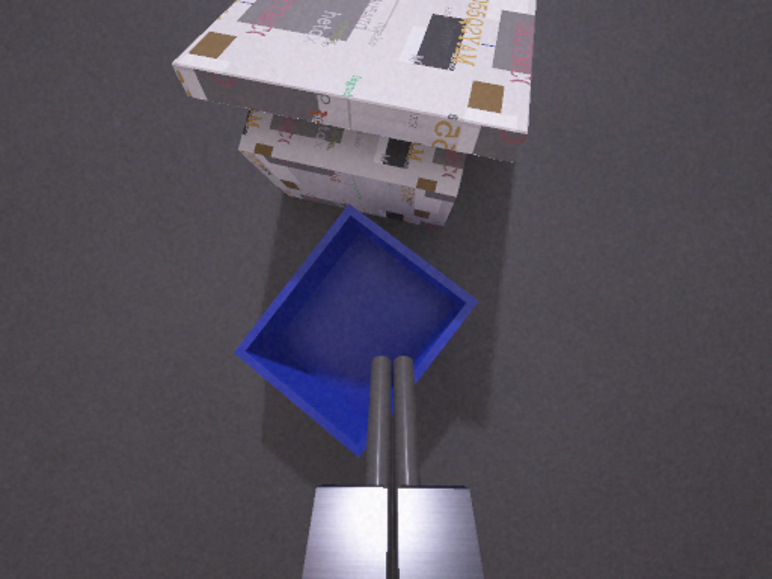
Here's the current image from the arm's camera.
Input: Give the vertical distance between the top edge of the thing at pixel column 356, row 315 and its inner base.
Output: 30 millimetres
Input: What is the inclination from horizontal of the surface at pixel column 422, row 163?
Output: 0 deg
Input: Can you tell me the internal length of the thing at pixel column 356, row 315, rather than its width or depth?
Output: 74 millimetres
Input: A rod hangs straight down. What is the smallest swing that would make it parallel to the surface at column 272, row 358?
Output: 0 deg
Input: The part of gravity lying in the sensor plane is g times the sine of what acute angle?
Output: 5 deg
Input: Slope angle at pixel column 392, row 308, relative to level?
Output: 0 deg
